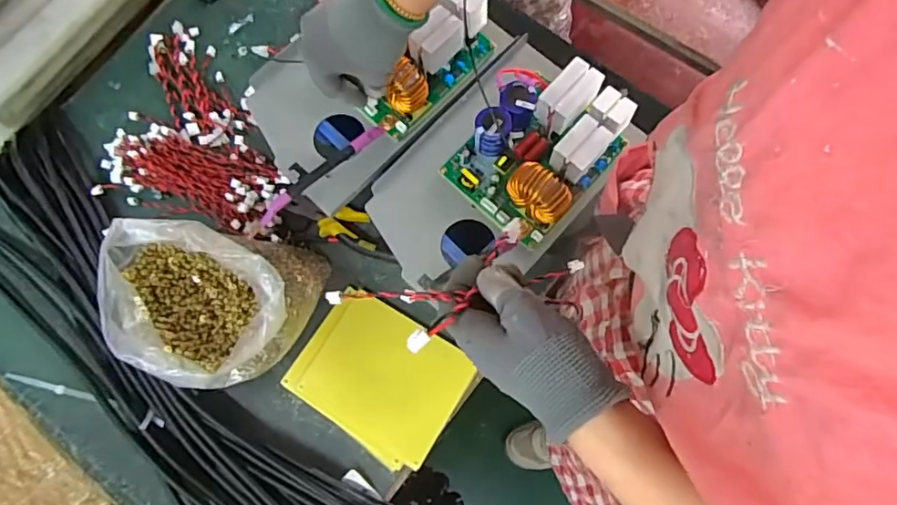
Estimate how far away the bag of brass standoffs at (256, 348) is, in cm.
52.7
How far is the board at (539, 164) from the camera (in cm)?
51.9
